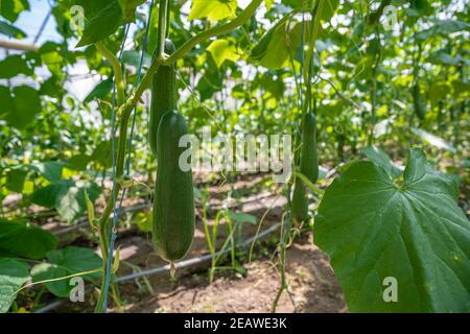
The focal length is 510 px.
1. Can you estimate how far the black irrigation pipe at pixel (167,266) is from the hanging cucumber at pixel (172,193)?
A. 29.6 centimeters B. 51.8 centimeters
B
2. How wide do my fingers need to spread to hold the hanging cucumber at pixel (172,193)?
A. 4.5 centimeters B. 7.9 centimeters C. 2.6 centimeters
A
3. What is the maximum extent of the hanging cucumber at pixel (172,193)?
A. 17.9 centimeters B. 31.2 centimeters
A
